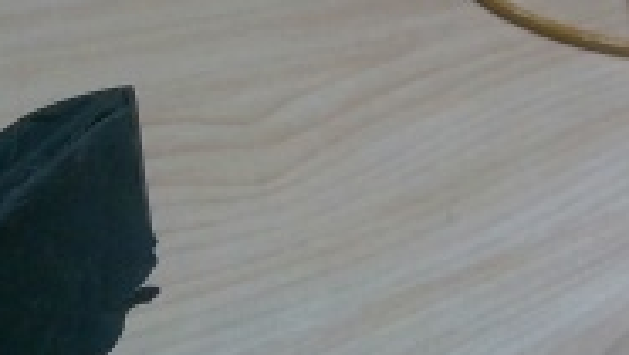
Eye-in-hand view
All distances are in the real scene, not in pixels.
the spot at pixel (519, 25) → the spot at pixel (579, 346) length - 13.2 cm
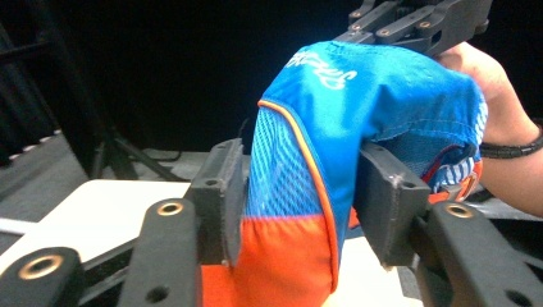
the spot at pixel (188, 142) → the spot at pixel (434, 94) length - 171.5 cm
